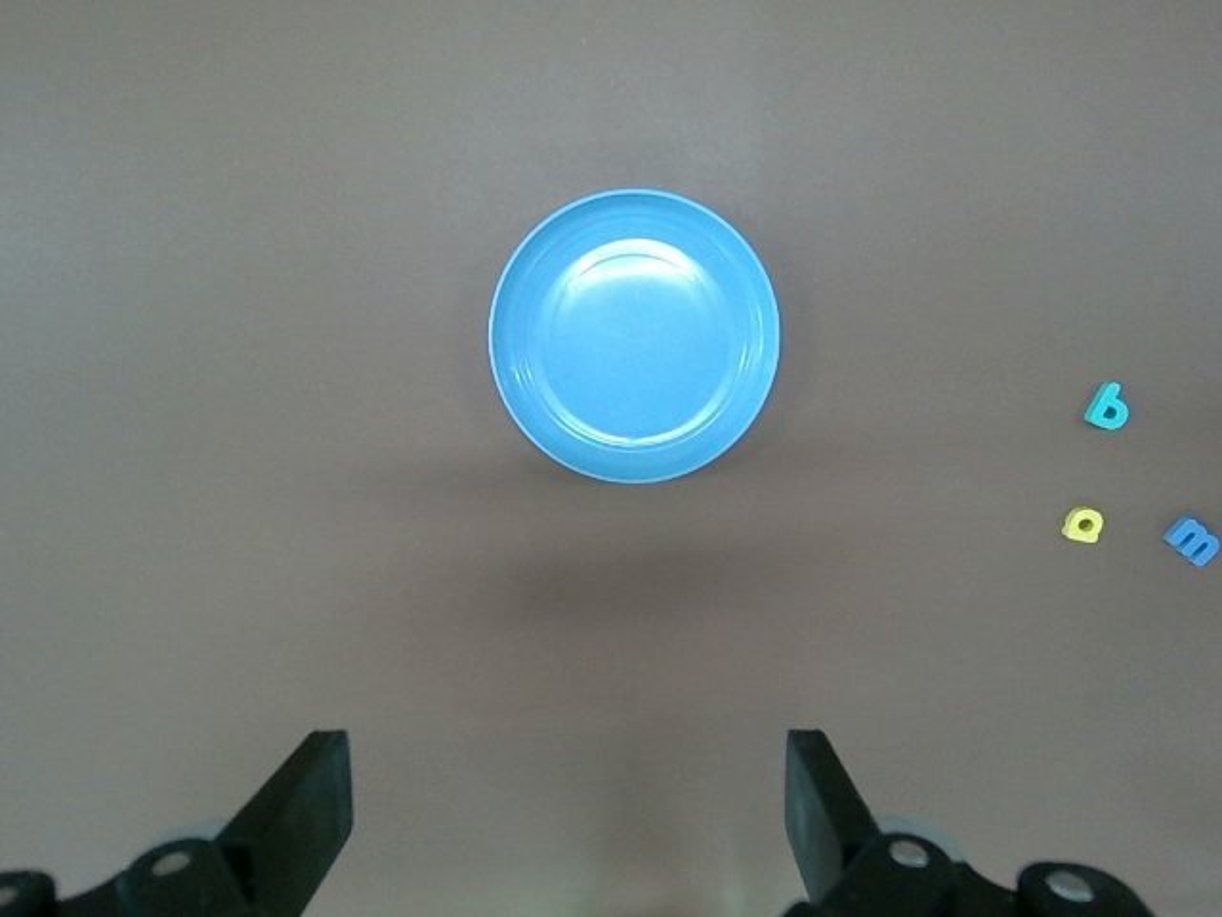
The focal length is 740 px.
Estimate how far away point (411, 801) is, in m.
0.613
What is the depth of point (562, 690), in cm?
58.7
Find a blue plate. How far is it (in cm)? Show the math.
Position in the image: (634, 337)
Edges: (634, 190), (634, 482)
Apparent span = 482 − 190 = 292 px
Real span ≈ 19.8 cm
Distance from the camera = focal length × real span ÷ apparent span = 740 × 19.8 ÷ 292 = 50.2 cm
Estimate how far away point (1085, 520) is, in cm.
55.0
